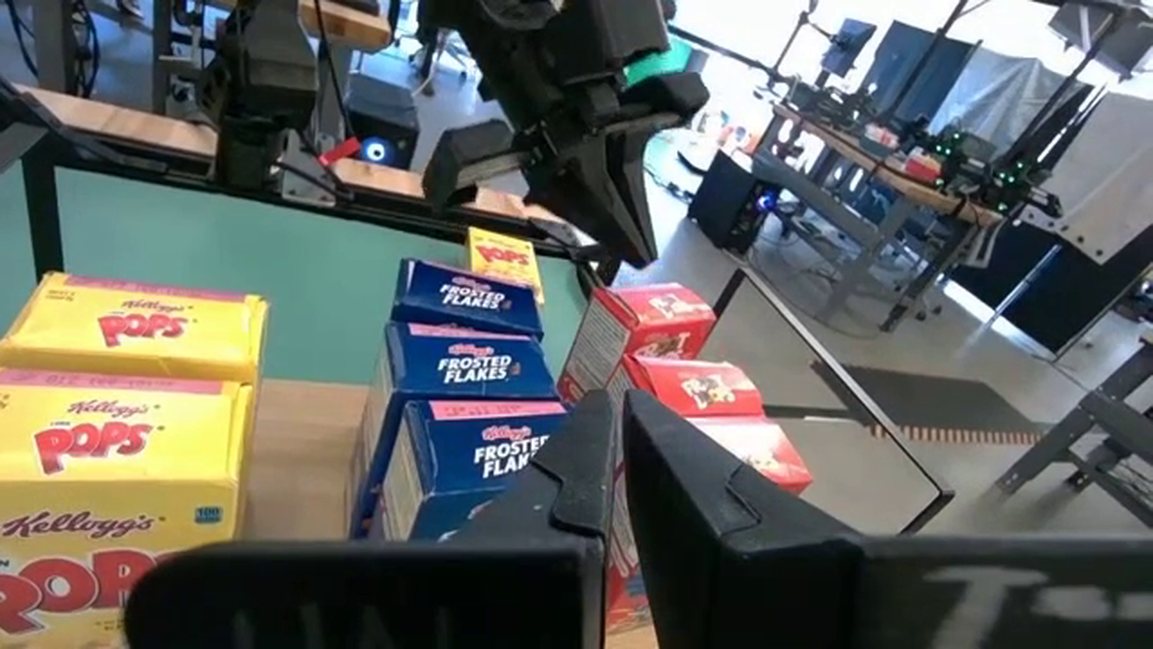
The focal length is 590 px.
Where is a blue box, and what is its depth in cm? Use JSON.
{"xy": [445, 296], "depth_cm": 27.7}
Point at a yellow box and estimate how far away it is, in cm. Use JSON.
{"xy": [121, 444], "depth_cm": 15.8}
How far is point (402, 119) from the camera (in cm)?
172.2
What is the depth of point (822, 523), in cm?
6.0
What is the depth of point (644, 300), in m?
0.34
